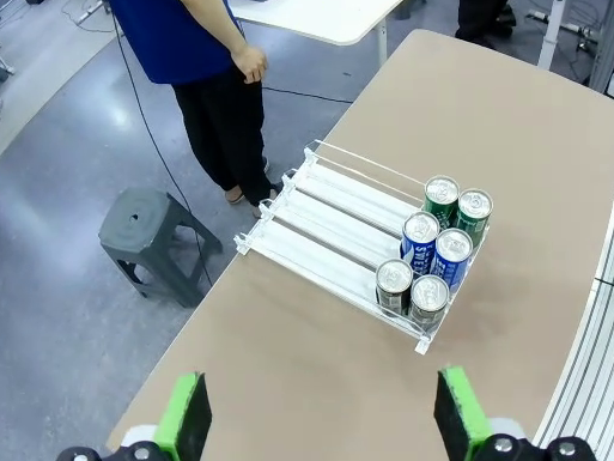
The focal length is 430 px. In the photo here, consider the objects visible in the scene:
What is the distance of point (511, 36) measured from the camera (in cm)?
228.0

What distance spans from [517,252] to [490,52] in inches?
21.98

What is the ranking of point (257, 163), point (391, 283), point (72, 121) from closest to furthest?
1. point (391, 283)
2. point (257, 163)
3. point (72, 121)

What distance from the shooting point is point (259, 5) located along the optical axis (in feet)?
4.05

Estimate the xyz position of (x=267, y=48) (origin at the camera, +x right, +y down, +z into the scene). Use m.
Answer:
(-0.245, -1.101, 2.454)

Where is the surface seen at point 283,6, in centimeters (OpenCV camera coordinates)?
(-7.8, -68.9, 120.8)

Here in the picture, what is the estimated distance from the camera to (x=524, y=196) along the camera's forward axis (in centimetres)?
74.1

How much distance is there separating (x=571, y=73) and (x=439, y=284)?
223.5 centimetres

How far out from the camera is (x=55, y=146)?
8.102 ft

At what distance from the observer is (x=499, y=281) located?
26.51 inches

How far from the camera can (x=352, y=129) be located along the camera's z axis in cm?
88.3

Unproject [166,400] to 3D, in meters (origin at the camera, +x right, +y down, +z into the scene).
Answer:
(-0.241, 0.287, 0.670)

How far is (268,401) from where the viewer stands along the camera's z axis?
64.5 centimetres

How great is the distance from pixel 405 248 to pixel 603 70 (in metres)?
1.62

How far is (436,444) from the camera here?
1.865 ft

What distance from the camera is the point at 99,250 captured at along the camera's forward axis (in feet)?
6.49

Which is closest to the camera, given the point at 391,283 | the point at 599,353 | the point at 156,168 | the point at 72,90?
the point at 391,283

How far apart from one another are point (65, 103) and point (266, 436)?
9.638 ft

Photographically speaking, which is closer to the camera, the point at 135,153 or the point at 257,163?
the point at 257,163

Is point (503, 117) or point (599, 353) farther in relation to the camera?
point (503, 117)

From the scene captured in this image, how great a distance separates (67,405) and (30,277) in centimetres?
77.2

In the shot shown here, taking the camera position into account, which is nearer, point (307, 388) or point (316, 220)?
point (307, 388)

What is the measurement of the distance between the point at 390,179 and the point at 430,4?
2.30m
